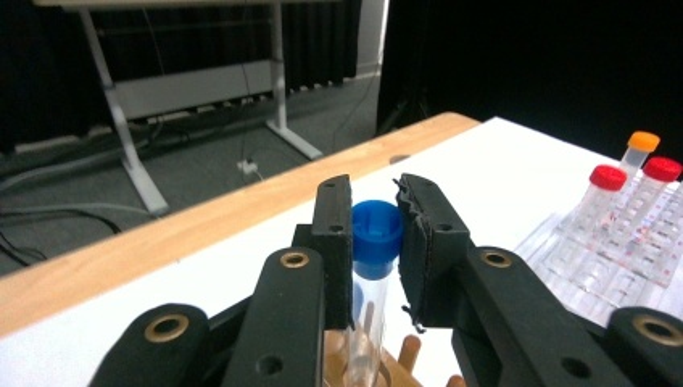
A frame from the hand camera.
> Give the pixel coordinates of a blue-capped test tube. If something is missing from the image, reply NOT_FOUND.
(374, 242)
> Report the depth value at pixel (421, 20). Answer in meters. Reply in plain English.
Roughly 1.31 m.
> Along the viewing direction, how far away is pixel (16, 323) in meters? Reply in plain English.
It's about 0.29 m away.
